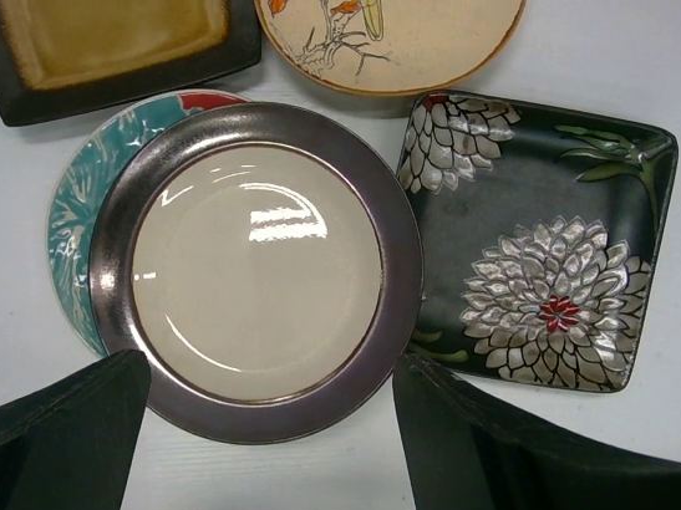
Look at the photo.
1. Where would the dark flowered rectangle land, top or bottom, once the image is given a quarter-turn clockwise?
bottom
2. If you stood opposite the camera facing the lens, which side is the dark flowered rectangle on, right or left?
left
